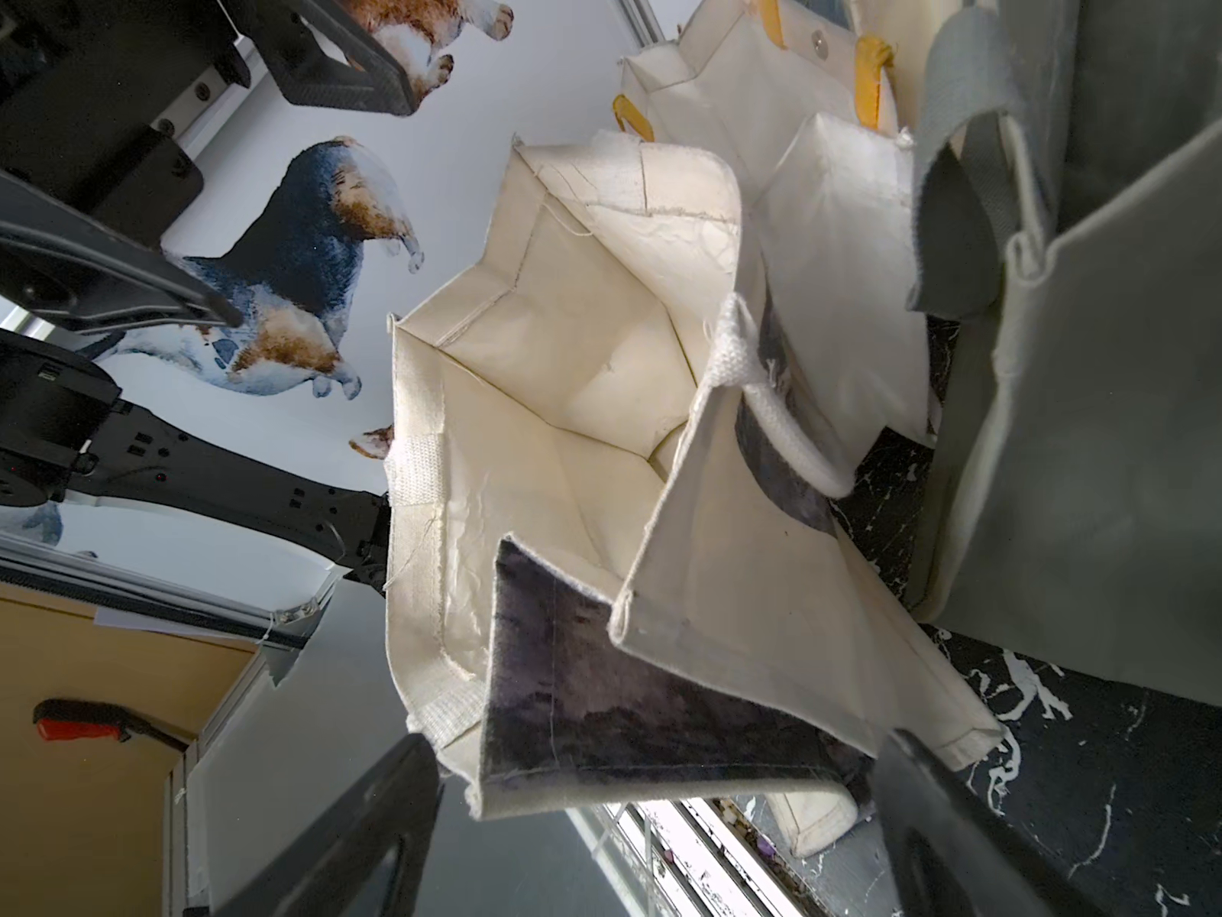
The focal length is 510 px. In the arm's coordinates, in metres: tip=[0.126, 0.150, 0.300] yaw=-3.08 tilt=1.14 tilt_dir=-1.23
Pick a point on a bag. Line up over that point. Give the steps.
Bag: pixel (671, 641)
Spot straight below the gripper: (925, 819)
Error right in the picture: about -0.017 m
Error up in the picture: about 0.030 m
Picture right, in the arm's axes = (cos(yaw), sin(yaw)) = (cos(-3.08), sin(-3.08)) = (-0.998, -0.062)
Picture up, in the arm's axes = (-sin(yaw), cos(yaw)) = (0.062, -0.998)
Move = error right * picture right + error up * picture up = -0.017 * (-0.998, -0.062) + 0.030 * (0.062, -0.998) = (0.019, -0.029) m
Goal = tip + move = (0.126, 0.150) + (0.019, -0.029) = (0.145, 0.121) m
Distance to move = sqrt(0.019^2 + (-0.029)^2) = 0.035 m
Lined up before the move (within 0.02 m)? 0.035 >= 0.02, so no
